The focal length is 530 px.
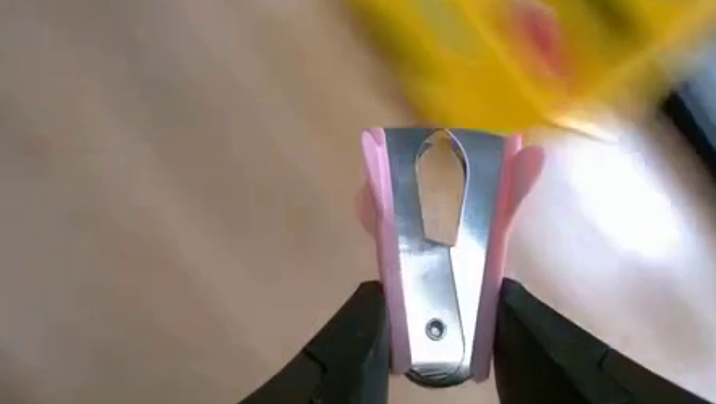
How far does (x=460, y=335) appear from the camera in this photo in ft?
0.293

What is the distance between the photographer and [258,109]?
0.168 meters

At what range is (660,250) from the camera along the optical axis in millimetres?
218

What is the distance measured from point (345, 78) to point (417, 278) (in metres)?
0.109

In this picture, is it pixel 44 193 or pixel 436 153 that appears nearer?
pixel 436 153

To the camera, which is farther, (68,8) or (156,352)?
(68,8)

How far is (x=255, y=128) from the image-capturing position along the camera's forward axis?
16.5 cm

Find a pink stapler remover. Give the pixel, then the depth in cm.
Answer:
(436, 223), 9.7 cm

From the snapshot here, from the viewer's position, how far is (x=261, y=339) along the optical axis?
14.2 cm

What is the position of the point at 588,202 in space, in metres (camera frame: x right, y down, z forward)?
(0.096, 0.000, 0.212)

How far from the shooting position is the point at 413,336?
8.9 cm

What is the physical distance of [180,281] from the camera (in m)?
0.140

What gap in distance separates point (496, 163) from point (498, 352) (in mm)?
36

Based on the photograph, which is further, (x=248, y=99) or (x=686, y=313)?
(x=686, y=313)

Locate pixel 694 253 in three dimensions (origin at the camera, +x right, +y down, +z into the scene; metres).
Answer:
(0.153, 0.024, 0.226)

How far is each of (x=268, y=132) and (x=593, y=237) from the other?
0.134 meters

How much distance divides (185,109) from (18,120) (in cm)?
4.1

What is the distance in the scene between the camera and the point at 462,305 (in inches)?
3.58
